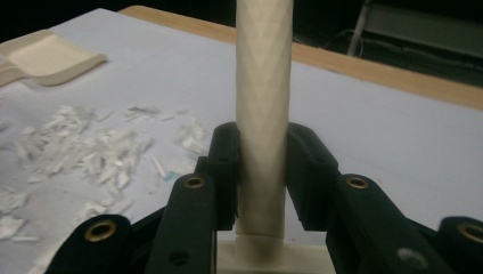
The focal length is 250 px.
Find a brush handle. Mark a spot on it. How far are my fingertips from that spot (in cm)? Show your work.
Where the fingertips would meet: pixel (260, 151), depth ≈ 11.2 cm
Brush handle: pixel (262, 114), depth ≈ 9.2 cm
Ahead = object depth - fingertip depth = 9.2 - 11.2 = -2.0 cm
Right of the fingertips ≈ -0.1 cm
Down from the fingertips ≈ -1.5 cm
Total distance = √(ahead² + right² + down²) = √((-2.0)² + (-0.1)² + (-1.5)²) = 2.5 cm
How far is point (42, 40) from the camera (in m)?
0.460
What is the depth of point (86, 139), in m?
0.284
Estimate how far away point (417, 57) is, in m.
1.469
